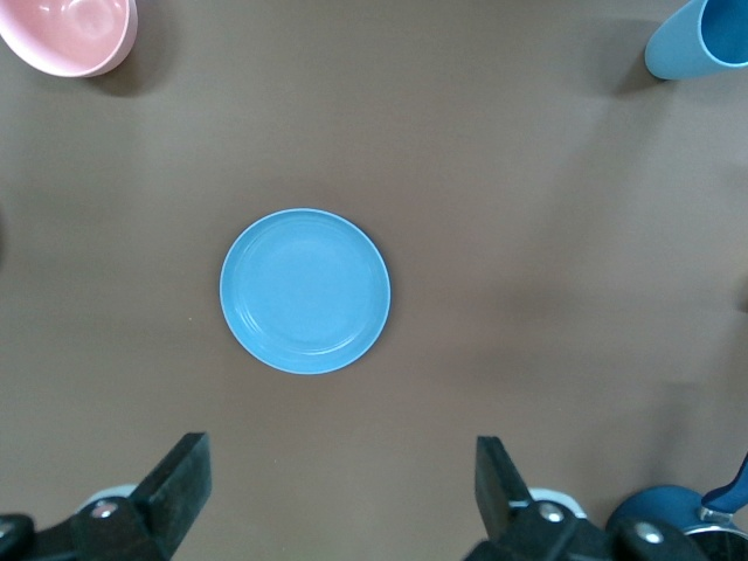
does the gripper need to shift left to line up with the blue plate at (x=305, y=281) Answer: yes
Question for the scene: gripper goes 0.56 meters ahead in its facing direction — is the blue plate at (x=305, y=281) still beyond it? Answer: no
